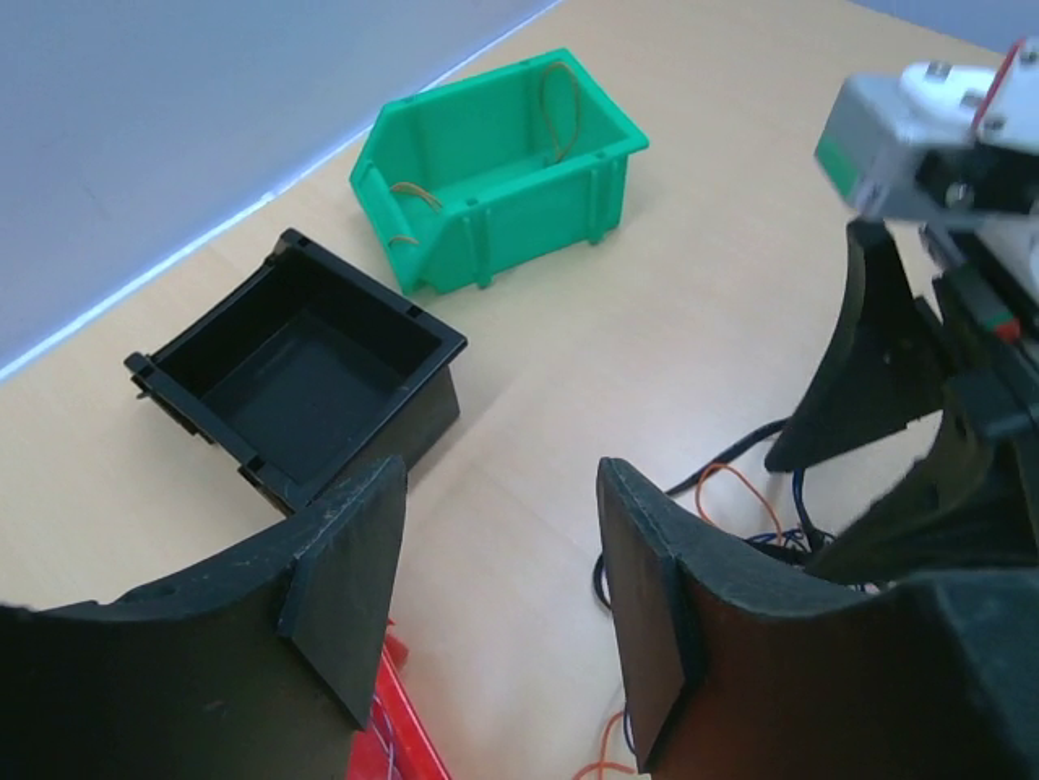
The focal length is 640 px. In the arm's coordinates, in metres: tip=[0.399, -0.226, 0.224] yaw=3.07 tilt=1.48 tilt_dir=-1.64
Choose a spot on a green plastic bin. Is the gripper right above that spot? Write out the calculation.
Green plastic bin: at (489, 171)
Spot straight below the gripper: (540, 658)
Gap right in the image: about -0.032 m
Gap up in the image: about 0.361 m
Image right, in the arm's axes = (cos(yaw), sin(yaw)) = (cos(3.07), sin(3.07)) = (-0.997, 0.072)
Image up, in the arm's axes = (-sin(yaw), cos(yaw)) = (-0.072, -0.997)
Move = gap right * image right + gap up * image up = -0.032 * (-0.997, 0.072) + 0.361 * (-0.072, -0.997) = (0.006, -0.362) m
Target = tip + move = (0.399, -0.226) + (0.006, -0.362) = (0.405, -0.588) m
Length of the move = sqrt(0.006^2 + (-0.362)^2) = 0.362 m
Lined up (within 0.02 m)? 0.362 >= 0.02, so no
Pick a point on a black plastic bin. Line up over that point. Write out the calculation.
Black plastic bin: at (315, 374)
Spot straight below the gripper: (540, 658)
Gap right in the image: about -0.143 m
Gap up in the image: about 0.174 m
Image right, in the arm's axes = (cos(yaw), sin(yaw)) = (cos(3.07), sin(3.07)) = (-0.997, 0.072)
Image up, in the arm's axes = (-sin(yaw), cos(yaw)) = (-0.072, -0.997)
Move = gap right * image right + gap up * image up = -0.143 * (-0.997, 0.072) + 0.174 * (-0.072, -0.997) = (0.130, -0.184) m
Target = tip + move = (0.399, -0.226) + (0.130, -0.184) = (0.529, -0.410) m
Length of the move = sqrt(0.130^2 + (-0.184)^2) = 0.225 m
Lined up already (within 0.02 m)? 0.225 >= 0.02, so no
